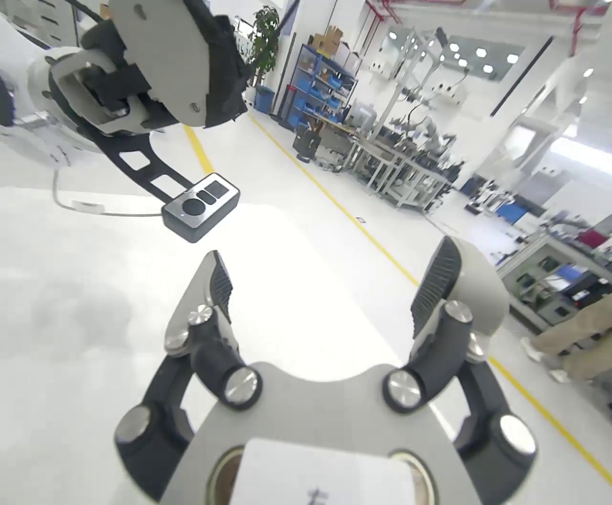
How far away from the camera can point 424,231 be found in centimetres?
367.8

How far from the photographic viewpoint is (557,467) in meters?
1.176

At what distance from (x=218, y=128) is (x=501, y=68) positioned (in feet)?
21.828

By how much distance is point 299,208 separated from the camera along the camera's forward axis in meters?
2.311

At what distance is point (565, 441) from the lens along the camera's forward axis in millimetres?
1355

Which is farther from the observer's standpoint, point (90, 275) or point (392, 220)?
point (392, 220)

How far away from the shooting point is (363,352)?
431 millimetres

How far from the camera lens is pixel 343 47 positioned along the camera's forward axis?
4227 mm

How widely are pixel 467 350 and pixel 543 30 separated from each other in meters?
7.444

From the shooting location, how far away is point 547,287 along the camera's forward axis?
2.479 m

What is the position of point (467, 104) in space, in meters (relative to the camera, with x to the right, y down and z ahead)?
(3.767, -3.472, 5.596)

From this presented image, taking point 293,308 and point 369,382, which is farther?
point 293,308

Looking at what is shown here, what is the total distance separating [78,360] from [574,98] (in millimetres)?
8062

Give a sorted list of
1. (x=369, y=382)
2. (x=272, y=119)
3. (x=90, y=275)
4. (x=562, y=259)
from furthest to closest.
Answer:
(x=272, y=119), (x=562, y=259), (x=90, y=275), (x=369, y=382)

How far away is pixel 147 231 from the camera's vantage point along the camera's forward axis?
0.413 metres

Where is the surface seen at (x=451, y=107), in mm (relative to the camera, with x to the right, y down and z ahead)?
(3438, -3471, 5754)

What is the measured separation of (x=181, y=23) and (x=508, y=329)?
3.114 meters

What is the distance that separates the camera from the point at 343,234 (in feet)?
7.577

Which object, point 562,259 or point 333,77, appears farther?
point 333,77

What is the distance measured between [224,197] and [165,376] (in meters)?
0.162

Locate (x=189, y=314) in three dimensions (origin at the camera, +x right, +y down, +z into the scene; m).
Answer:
(-0.052, 0.030, 0.081)

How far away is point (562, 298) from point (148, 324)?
361.0 cm

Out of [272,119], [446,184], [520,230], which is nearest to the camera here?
[446,184]
